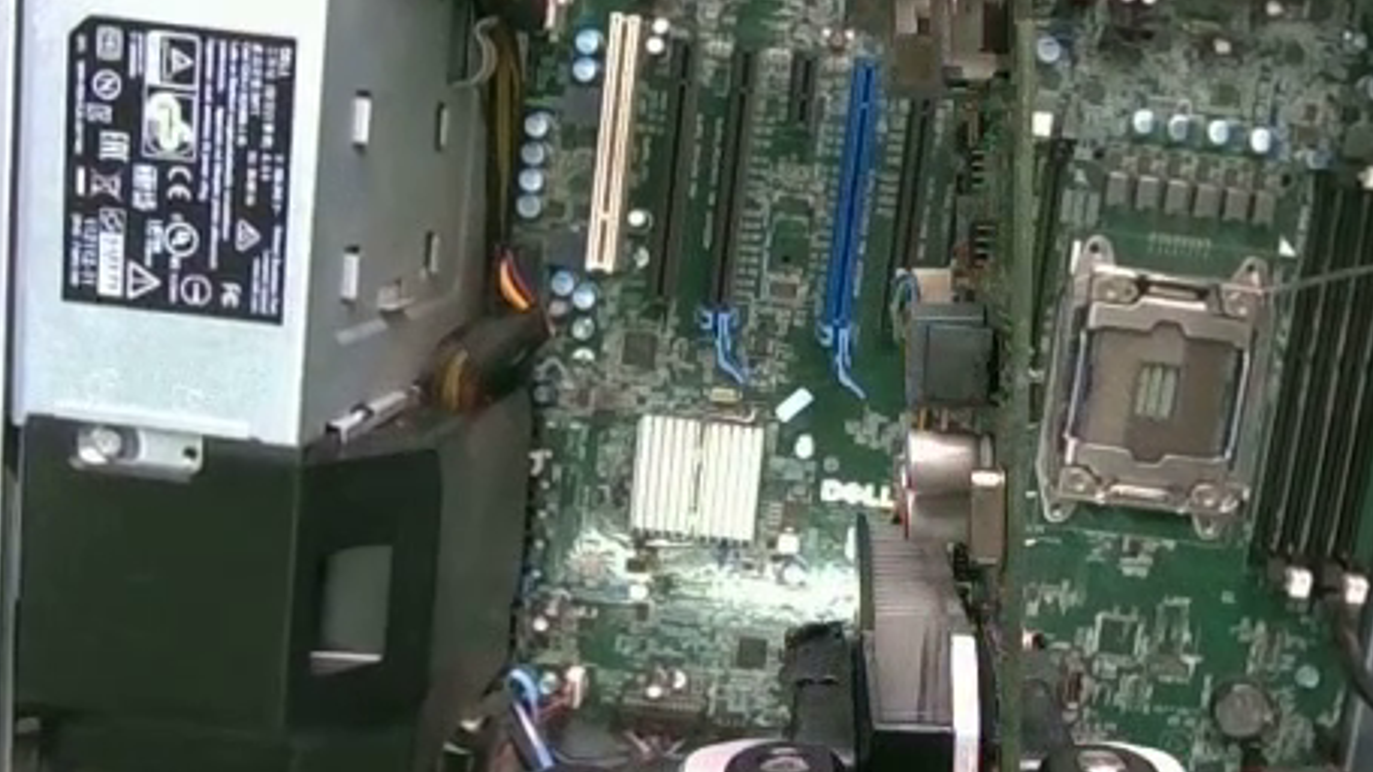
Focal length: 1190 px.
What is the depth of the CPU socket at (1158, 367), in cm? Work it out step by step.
Physical size ≈ 8.2 cm
Endpoints: (1142, 507), (1169, 279)
Size in pixels = √((1169 - 1142)² + (507 - 279)²) = 230 px
Distance from the camera = focal length × physical size / size in pixels = 1190 × 8.2 / 230 = 42.4 cm
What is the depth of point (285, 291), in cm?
26.9
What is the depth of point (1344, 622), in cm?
42.2
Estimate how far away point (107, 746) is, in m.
0.288
